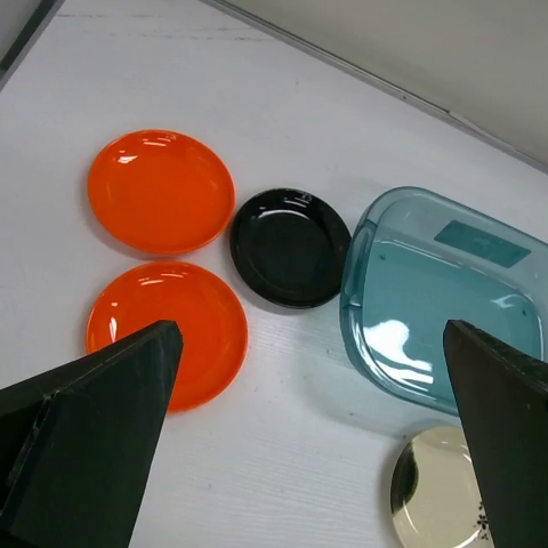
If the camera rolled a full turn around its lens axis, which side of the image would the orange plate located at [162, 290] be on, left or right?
Left.

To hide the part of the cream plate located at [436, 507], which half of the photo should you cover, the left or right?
Right.

